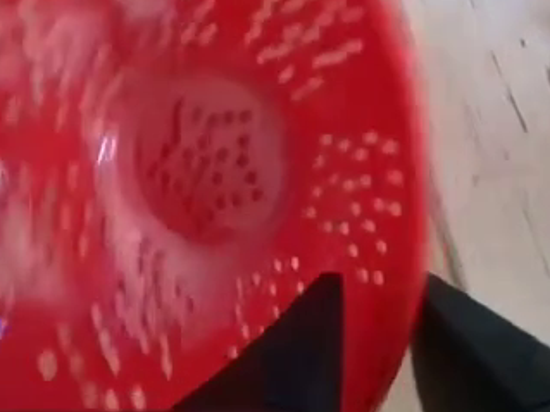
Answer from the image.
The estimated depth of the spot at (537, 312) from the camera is 14.1 centimetres.
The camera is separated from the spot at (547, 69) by 13.6 centimetres.
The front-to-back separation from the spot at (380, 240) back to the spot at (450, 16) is 4.0 centimetres.
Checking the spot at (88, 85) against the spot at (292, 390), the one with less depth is the spot at (292, 390).
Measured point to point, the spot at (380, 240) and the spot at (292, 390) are 4.8 centimetres apart.
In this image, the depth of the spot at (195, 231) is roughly 13.7 centimetres.
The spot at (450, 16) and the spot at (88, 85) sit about 9.4 centimetres from each other.
